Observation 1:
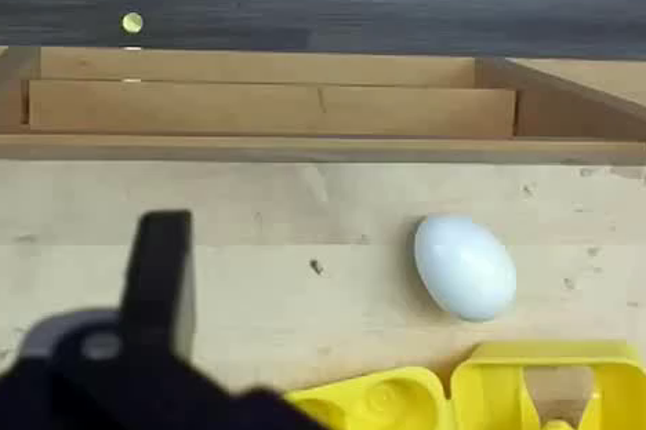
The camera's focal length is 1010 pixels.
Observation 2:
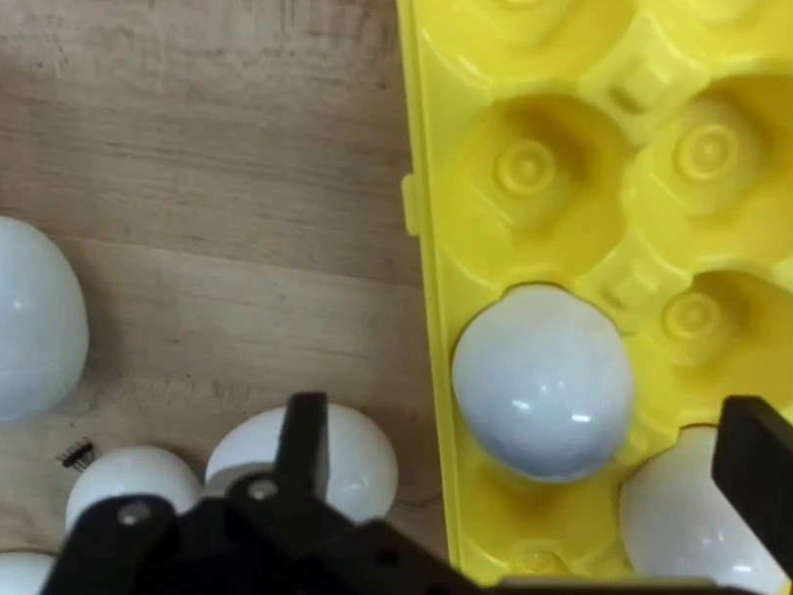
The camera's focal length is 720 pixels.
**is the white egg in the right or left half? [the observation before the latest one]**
right

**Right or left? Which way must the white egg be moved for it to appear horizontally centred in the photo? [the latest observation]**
left

